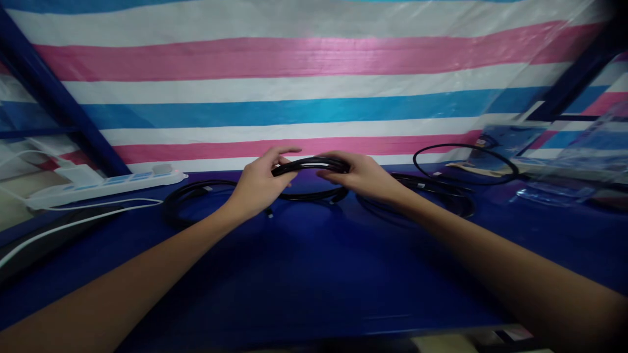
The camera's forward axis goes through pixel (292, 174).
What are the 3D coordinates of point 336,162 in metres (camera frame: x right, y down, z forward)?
(0.058, -0.022, 0.206)

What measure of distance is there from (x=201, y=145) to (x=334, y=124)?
39.4 cm

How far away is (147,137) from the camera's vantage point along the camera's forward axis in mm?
409

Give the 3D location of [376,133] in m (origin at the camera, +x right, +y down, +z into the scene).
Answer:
(0.234, -0.155, 0.438)

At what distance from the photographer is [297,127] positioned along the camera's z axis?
43.6 centimetres

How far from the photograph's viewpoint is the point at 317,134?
45.1cm

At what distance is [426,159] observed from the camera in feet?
1.631

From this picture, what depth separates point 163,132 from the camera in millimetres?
410

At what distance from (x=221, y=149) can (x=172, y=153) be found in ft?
0.464

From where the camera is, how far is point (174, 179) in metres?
0.379

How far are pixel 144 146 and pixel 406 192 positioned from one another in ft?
2.014

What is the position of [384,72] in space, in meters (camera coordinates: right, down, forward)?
(0.211, -0.314, 0.358)

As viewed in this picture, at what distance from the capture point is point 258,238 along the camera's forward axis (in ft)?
0.921

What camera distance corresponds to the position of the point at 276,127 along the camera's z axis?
435 mm

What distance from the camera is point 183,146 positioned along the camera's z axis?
0.450 meters

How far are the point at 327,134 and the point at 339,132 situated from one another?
3.3cm
